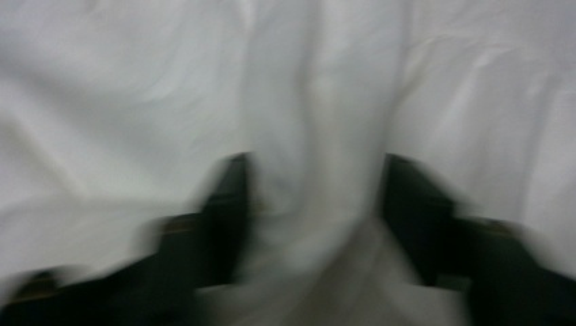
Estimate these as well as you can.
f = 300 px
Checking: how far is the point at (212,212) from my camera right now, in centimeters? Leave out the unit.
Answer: 8
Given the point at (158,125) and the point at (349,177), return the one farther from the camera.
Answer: point at (158,125)
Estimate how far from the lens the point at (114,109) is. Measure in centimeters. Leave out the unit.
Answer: 16
